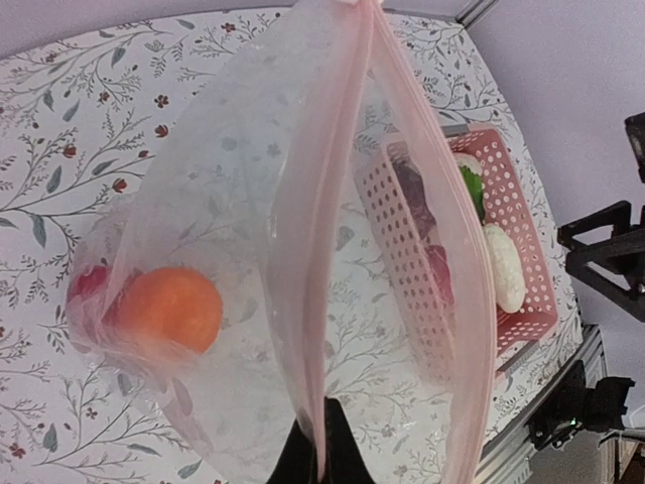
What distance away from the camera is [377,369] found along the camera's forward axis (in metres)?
0.365

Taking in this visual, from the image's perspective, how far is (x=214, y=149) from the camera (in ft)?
1.126

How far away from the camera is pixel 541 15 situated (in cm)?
46.8

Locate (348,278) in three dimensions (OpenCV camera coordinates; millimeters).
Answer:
(31, 45, 371)

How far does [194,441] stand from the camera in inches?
10.99

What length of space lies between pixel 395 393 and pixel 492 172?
0.319 m

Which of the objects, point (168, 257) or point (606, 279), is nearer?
point (606, 279)

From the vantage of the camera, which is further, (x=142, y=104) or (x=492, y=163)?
(x=492, y=163)

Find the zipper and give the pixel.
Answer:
(325, 232)

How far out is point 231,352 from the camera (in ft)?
1.006

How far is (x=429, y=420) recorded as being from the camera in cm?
37.5

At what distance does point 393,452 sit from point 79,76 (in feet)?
1.910

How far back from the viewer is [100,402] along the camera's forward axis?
0.843 feet

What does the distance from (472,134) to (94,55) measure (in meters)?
0.487

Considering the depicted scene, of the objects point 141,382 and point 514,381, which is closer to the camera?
point 141,382

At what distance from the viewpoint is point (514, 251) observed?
0.412 meters

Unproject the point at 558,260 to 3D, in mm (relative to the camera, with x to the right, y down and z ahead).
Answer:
(450, 43, 538)

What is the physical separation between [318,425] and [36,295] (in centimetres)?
32.9
